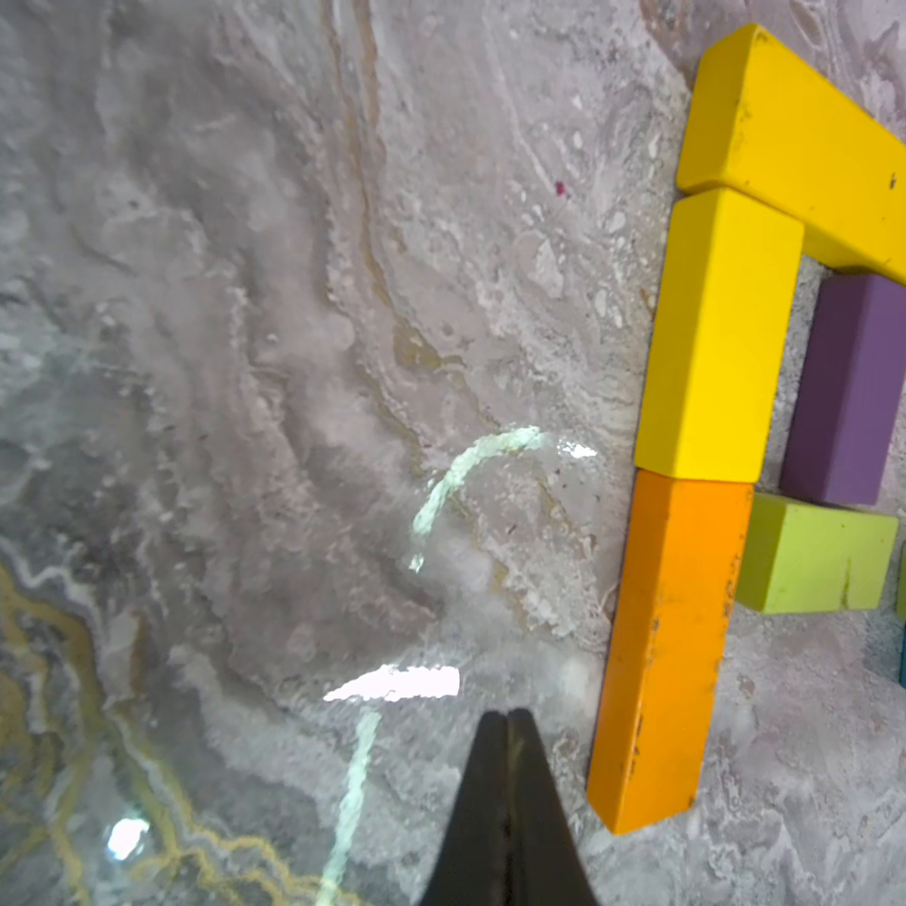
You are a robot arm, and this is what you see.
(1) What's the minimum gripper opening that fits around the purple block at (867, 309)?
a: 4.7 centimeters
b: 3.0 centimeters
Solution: b
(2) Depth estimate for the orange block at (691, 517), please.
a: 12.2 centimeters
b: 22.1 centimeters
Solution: a
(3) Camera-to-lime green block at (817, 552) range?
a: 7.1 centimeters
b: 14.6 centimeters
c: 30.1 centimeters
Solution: b
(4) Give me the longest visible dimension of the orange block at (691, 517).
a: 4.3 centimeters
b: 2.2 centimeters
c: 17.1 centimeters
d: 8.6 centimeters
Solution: d
